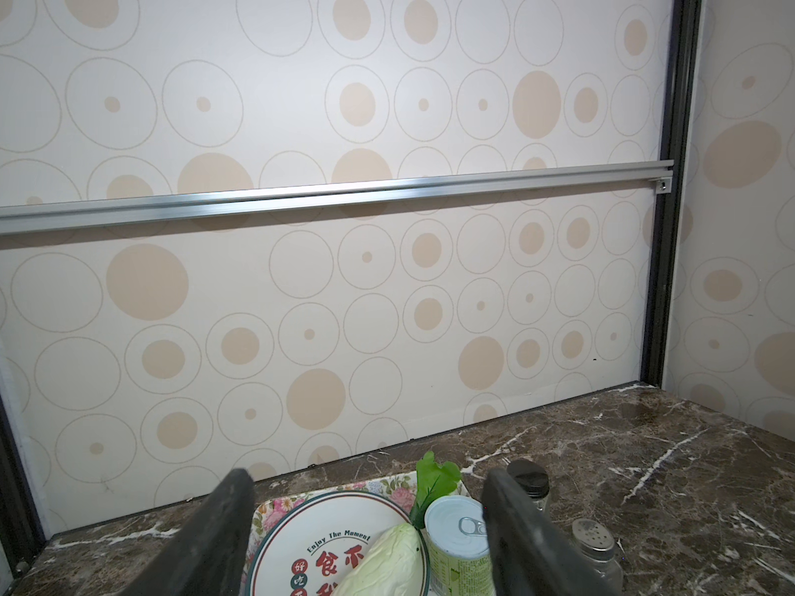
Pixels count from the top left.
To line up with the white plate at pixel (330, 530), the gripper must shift left.
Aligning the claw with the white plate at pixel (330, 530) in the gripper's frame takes 4.0cm to the left and 35.3cm down.
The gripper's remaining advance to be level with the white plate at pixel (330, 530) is 19.7cm.
